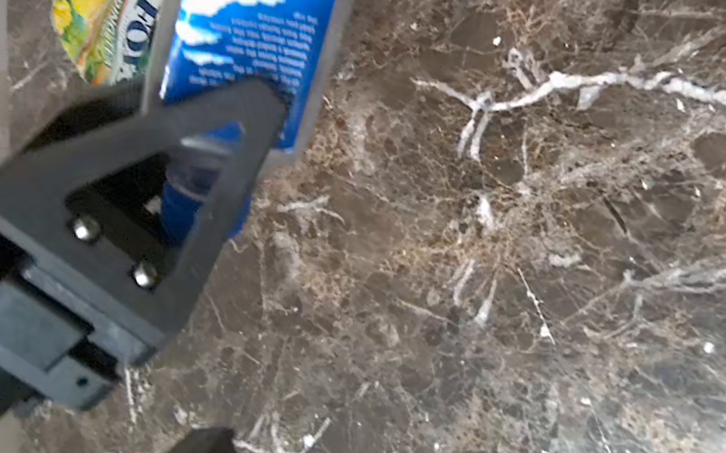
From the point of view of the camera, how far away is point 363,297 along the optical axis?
360mm

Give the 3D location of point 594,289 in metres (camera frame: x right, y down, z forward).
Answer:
(0.098, 0.026, 0.251)

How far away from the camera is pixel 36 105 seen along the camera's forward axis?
0.671 meters

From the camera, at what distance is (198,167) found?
8.90 inches

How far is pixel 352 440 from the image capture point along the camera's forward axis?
374 mm

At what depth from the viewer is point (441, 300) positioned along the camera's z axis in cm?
31.7

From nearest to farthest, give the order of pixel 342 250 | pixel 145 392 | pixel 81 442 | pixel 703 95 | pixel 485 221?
1. pixel 703 95
2. pixel 485 221
3. pixel 342 250
4. pixel 145 392
5. pixel 81 442

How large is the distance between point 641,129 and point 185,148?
16.7 cm

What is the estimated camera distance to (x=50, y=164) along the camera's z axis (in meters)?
0.198

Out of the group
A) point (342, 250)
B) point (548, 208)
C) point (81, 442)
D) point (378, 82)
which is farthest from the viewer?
point (81, 442)

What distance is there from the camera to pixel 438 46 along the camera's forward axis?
0.991ft

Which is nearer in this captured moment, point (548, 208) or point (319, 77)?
point (319, 77)

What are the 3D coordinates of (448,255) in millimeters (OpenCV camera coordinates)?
(44, 13, 311)

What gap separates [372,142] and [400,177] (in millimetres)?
28

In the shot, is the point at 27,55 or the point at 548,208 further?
the point at 27,55

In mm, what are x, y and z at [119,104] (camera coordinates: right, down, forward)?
(-89, -46, 262)

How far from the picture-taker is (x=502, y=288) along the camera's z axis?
0.288m

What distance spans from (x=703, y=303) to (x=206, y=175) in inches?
7.29

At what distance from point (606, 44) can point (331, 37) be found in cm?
11.4

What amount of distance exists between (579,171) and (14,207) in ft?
0.625

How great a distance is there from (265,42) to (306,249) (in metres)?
0.201

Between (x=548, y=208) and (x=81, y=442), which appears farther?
(x=81, y=442)

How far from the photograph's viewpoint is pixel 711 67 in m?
0.202
